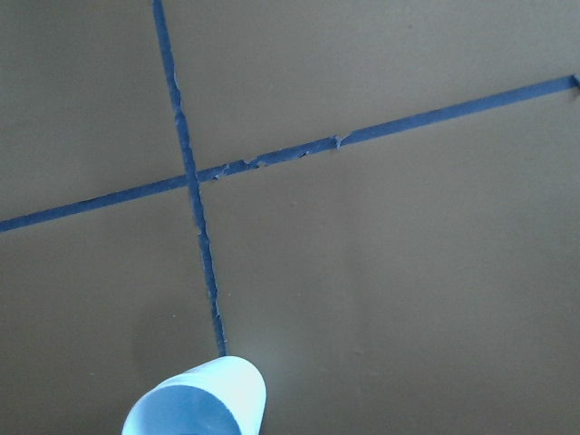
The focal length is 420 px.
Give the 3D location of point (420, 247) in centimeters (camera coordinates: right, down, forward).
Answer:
(10.0, 2.5, 32.4)

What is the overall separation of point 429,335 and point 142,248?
0.802 feet

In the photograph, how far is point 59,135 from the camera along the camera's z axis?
378 millimetres

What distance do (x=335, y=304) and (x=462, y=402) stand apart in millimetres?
118

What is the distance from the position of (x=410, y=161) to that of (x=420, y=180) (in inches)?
0.65

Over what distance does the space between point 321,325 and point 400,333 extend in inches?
2.40

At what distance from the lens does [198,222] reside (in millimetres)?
353

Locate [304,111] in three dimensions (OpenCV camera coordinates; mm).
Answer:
(11, -86, 344)

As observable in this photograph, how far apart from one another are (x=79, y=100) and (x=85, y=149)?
0.045 m

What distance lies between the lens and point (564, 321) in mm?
306

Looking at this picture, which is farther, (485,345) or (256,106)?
(256,106)

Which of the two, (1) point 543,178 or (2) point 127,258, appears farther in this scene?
(2) point 127,258

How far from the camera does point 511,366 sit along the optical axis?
310 millimetres

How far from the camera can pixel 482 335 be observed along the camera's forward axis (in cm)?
31.4

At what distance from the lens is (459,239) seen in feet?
1.050

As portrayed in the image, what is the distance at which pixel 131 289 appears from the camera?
359 mm

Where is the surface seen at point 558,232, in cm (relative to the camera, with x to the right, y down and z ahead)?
(19.8, 1.2, 30.9)

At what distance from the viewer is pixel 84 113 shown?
0.375 metres

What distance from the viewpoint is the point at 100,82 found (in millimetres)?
374

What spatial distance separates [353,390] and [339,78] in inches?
9.78

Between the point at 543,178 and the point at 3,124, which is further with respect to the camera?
the point at 3,124

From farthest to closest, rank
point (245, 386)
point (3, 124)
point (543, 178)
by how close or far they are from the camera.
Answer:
point (3, 124) > point (543, 178) > point (245, 386)

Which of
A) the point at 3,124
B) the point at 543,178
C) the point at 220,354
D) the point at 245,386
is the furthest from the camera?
the point at 3,124
